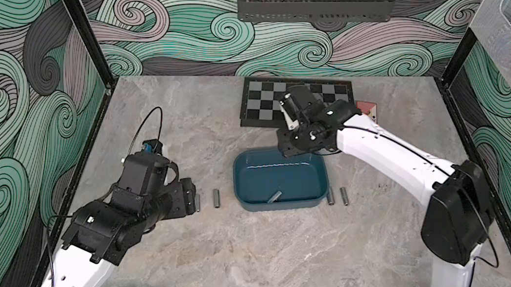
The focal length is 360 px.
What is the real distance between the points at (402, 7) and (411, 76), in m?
0.297
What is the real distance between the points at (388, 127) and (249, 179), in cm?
47.4
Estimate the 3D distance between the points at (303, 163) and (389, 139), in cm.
45.5
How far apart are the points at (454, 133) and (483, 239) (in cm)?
63.4
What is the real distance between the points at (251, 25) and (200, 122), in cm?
34.5
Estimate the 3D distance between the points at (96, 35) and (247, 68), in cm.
49.8
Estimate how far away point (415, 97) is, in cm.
119.4
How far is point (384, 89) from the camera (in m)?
1.211
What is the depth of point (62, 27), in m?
1.005
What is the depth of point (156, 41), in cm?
114.7
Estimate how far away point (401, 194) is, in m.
0.961
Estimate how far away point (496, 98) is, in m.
1.027
